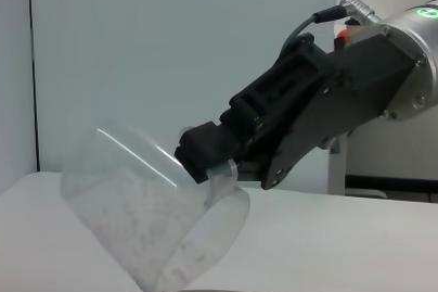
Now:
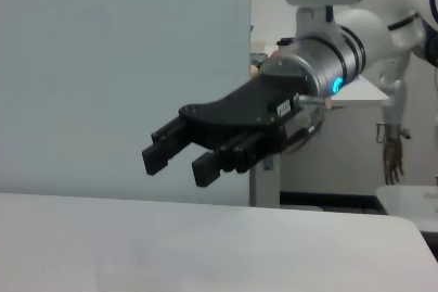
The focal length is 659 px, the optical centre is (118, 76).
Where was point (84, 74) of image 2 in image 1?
[156, 56]
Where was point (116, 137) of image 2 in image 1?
[189, 120]
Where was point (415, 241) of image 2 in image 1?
out of view
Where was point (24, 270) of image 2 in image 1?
[102, 253]
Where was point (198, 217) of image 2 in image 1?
[275, 204]
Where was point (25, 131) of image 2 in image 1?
[96, 113]
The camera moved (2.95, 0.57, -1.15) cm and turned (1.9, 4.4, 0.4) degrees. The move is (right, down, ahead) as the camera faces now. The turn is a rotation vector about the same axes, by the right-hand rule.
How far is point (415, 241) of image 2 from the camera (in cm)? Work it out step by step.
In image 1: out of view, so can't triangulate
Estimated depth ≈ 71.9 cm
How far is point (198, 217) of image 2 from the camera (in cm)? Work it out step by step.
In image 1: (275, 204)
Lens distortion: small
Without the rotation = (275, 204) rotated by (-1.9, -4.4, -0.4) degrees = (224, 224)
Disparity in x = 224 − 198 = 26 px
Pixels from centre = 224 − 118 = 106 px
Depth = (focal length × move right − pixels from centre × move ahead) / disparity = (659 × 2.95 − 106 × (-1.15)) / 26 = (1944.05 − (-121.9)) / 26 = 2065.95 / 26 = 79.5 cm
